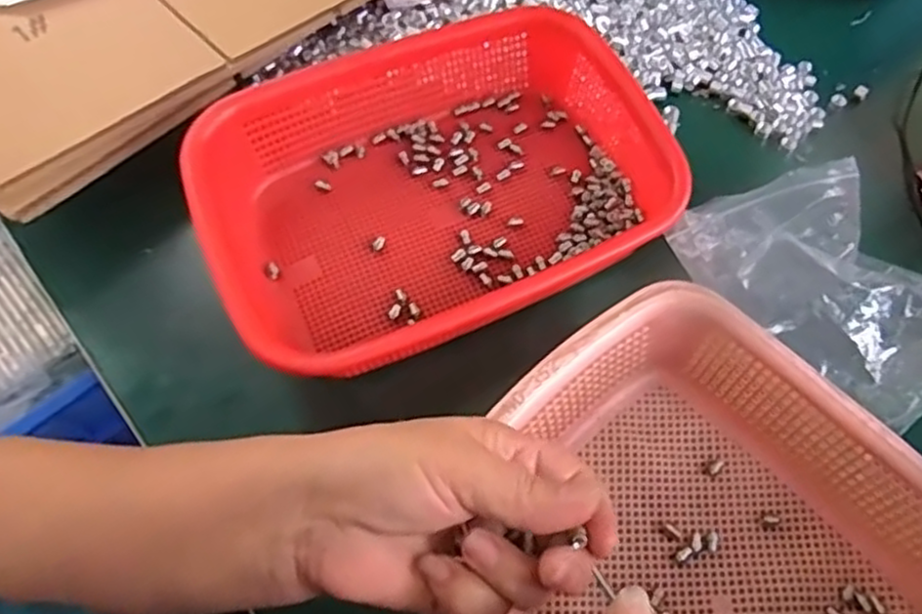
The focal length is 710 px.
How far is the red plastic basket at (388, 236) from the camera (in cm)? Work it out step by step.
Endpoints: (210, 272), (657, 110)
Actual size ≈ 32.1 cm
Apparent size = sqrt((657 - 210)^2 + (272 - 110)^2) = 475 px
Depth = focal length * actual size / apparent size = 710 * 32.1 / 475 = 48.0 cm
